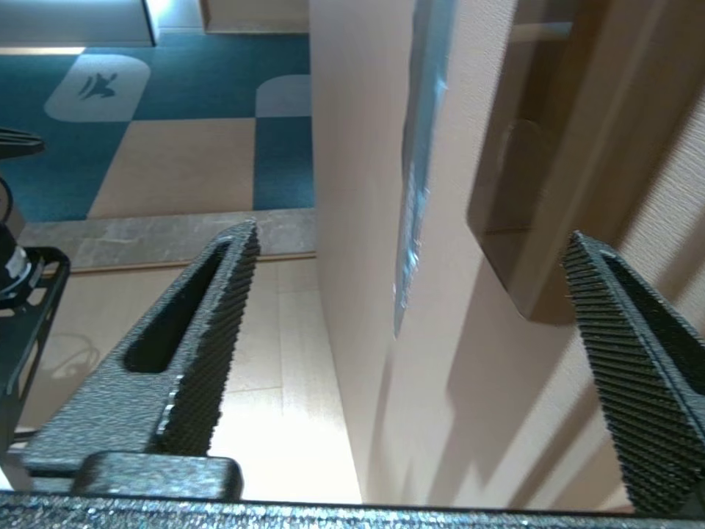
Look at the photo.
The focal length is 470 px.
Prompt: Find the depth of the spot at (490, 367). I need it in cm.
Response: ~27.7 cm

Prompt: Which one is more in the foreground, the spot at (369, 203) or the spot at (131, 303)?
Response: the spot at (369, 203)

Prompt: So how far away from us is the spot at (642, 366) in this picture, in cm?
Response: ~8.6 cm

